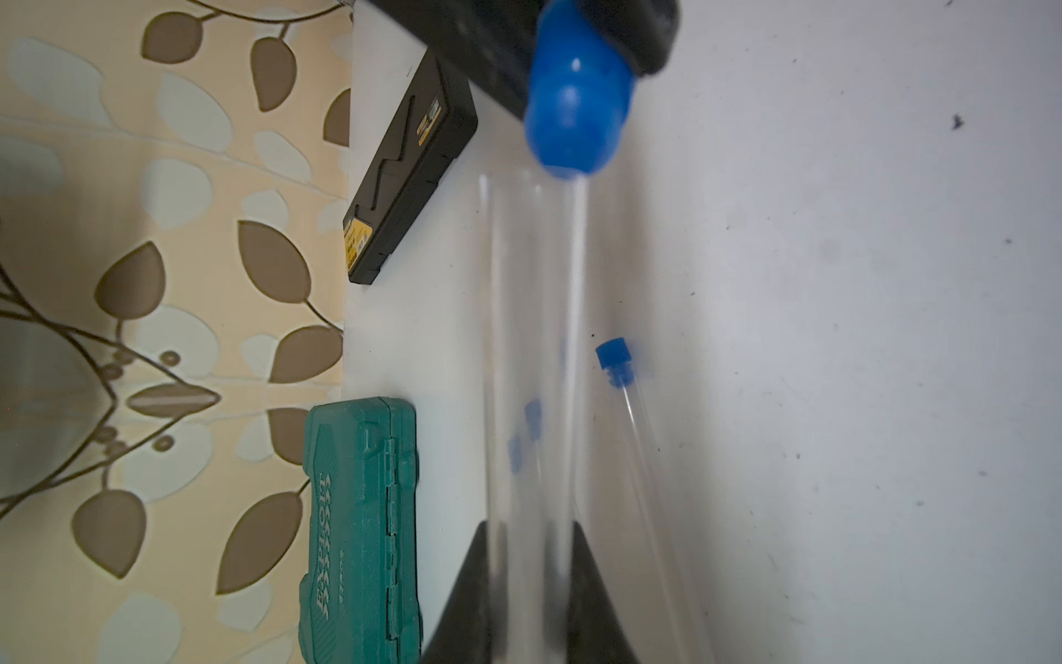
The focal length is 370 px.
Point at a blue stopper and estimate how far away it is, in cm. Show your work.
Position in the image: (614, 356)
Edges: (608, 340), (625, 385)
Apparent size = sqrt((625 - 608)^2 + (385 - 340)^2) = 48 px
Actual size: about 2.3 cm
Distance from the camera = focal length * actual size / apparent size = 370 * 2.3 / 48 = 17.7 cm
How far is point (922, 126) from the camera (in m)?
0.115
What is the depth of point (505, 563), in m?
0.078
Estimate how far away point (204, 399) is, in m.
0.433
